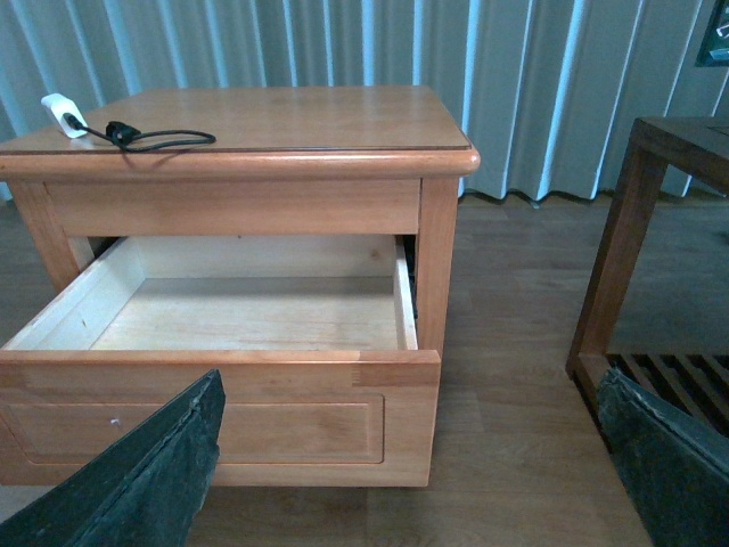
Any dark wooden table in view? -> Yes
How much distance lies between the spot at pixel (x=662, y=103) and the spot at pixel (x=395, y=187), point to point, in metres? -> 1.254 m
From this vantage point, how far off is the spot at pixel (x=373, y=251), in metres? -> 0.583 m
